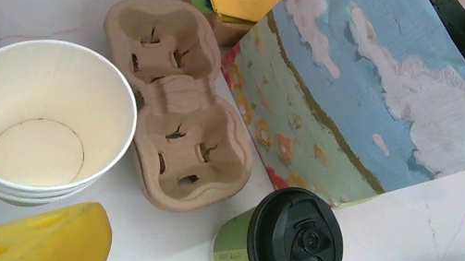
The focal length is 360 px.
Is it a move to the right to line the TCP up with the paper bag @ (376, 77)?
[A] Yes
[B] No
[A]

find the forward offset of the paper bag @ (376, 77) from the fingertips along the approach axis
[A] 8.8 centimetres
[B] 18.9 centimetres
[B]

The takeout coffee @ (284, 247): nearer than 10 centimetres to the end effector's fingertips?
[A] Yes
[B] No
[B]

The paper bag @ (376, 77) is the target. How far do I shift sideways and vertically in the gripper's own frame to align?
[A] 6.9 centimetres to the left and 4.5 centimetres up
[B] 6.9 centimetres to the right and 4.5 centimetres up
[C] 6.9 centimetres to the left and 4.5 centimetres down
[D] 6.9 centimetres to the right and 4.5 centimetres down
[D]

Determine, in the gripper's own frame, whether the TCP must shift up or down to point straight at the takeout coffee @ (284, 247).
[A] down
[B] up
[A]

